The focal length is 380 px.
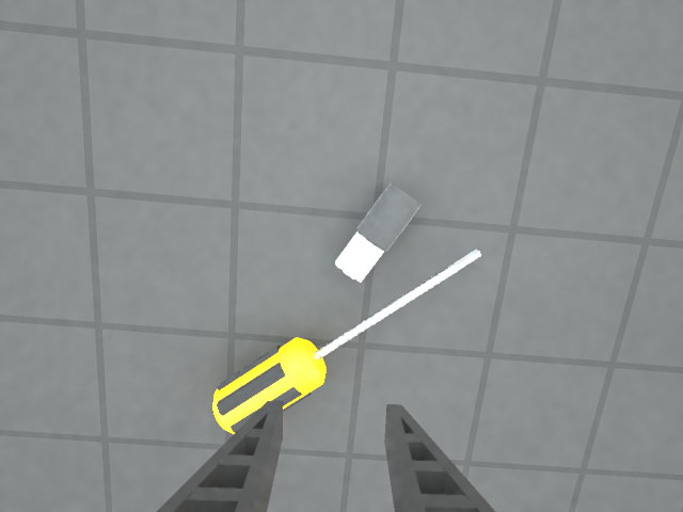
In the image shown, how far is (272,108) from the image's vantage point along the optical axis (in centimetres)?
13.8

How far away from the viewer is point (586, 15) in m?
0.133

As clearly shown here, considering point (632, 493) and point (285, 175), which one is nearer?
point (285, 175)

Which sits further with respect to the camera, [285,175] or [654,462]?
[654,462]

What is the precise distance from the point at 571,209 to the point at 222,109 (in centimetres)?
13.8

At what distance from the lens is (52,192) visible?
14.4 cm

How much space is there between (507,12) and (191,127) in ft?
0.391

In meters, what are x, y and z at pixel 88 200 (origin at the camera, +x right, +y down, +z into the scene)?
(-0.097, -0.021, 0.145)

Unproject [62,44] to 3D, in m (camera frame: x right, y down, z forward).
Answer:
(-0.097, -0.074, 0.132)

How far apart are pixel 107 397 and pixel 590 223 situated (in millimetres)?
213

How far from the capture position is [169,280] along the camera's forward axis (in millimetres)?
152

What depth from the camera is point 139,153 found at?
141 millimetres

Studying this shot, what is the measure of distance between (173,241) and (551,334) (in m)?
0.160

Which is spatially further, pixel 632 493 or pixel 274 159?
pixel 632 493

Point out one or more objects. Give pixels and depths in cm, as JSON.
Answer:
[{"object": "screwdriver", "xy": [298, 365], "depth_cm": 13.9}, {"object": "plug", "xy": [377, 232], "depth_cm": 13.6}]

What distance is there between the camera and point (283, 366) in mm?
141

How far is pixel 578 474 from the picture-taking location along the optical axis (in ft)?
0.580

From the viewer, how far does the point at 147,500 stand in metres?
0.176
